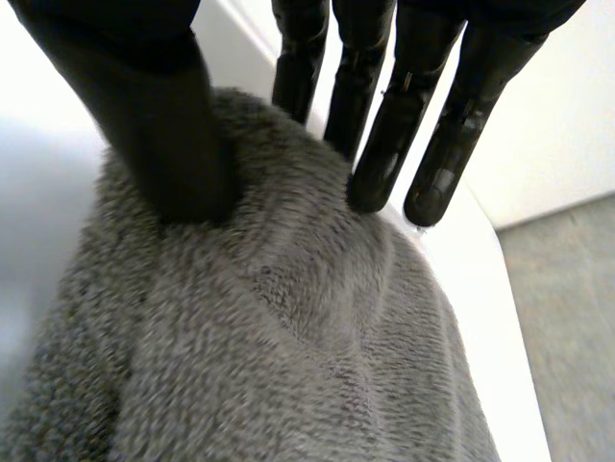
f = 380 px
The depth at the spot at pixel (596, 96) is 56.9 centimeters.
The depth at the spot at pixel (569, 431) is 53.4 centimeters.
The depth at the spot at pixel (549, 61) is 54.1 centimeters.
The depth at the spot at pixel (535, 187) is 70.5 centimeters.
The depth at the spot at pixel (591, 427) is 52.2 centimeters.
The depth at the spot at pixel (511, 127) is 62.4 centimeters.
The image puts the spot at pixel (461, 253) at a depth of 57.2 centimeters.
